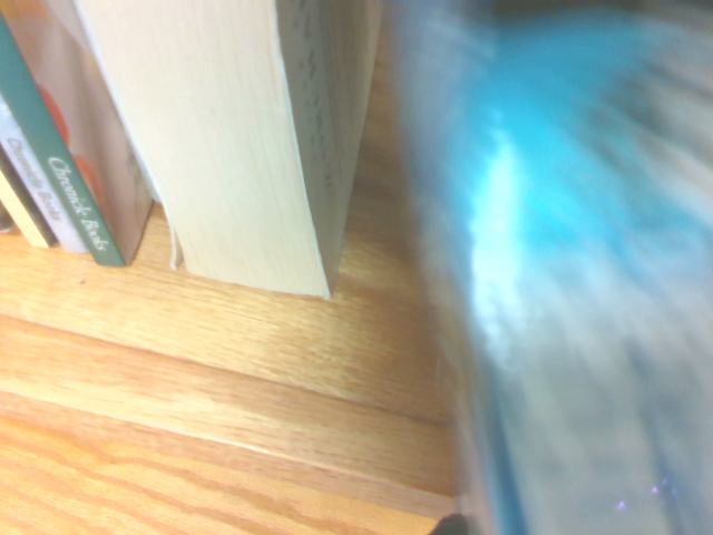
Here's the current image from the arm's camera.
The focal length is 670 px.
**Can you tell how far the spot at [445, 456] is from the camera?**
166 millimeters.

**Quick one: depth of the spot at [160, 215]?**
188 millimeters.

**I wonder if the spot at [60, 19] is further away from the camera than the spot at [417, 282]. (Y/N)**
N.

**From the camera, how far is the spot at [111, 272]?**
177 millimeters.

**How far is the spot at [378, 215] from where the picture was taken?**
201 millimeters.

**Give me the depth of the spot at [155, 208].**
189 millimeters.

